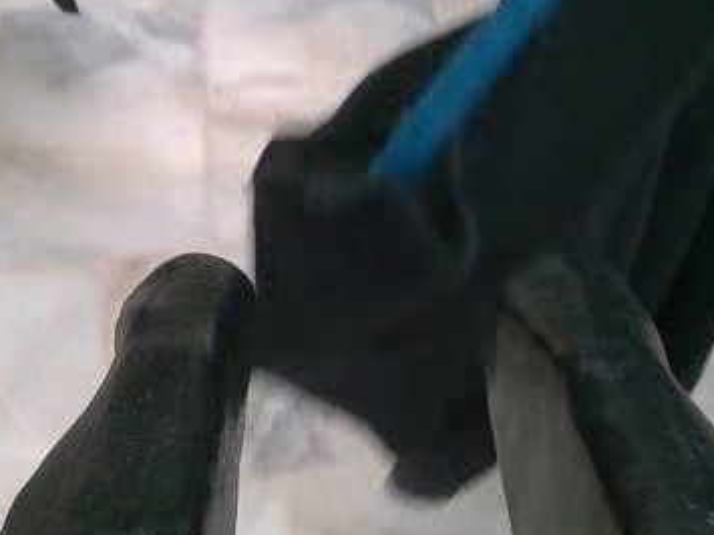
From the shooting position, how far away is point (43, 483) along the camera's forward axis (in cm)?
6.0

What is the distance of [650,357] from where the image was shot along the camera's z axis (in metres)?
0.074

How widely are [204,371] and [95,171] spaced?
2.888ft

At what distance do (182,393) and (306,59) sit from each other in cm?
91.4

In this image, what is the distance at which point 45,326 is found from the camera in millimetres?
831

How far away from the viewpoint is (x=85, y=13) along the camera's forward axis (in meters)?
0.976

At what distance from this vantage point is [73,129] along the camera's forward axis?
0.916 metres

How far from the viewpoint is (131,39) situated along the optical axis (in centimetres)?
96.0

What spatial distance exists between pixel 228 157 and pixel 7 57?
0.315m

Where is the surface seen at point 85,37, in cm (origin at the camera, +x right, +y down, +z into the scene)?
(-33.0, -27.9, 96.2)

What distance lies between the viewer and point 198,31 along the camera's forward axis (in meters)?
0.961

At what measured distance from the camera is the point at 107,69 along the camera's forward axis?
0.945 m

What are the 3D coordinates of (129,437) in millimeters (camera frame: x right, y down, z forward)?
(-18, 13, 62)

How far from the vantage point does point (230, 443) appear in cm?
7.1

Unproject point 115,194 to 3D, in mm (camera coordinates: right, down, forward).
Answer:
(-269, -81, 886)
